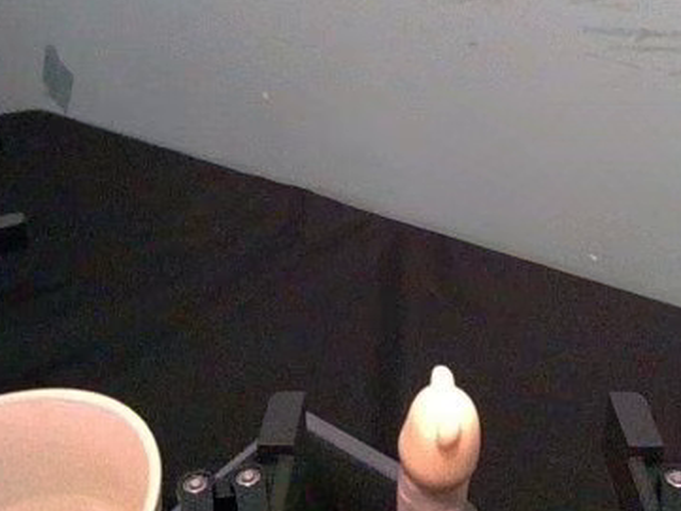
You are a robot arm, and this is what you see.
Q: Tell which is farther away: pixel (61, 447) or the point at (440, 485). Reply in plain English.
A: I'd go with pixel (61, 447).
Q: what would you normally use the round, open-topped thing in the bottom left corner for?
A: it looks like a cup or bowl, so it'd normally be used to hold food or drink.
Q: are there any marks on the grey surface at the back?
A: yes, it has a darker patch near the upper left, a few small pale specks and some faint streaks at the upper right.
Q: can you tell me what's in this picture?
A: a black gripper's jaws are over a dark cloth, with a pale rounded object with a nub on top between them, a pinkish cup or bowl on the left and a plain grey surface behind.
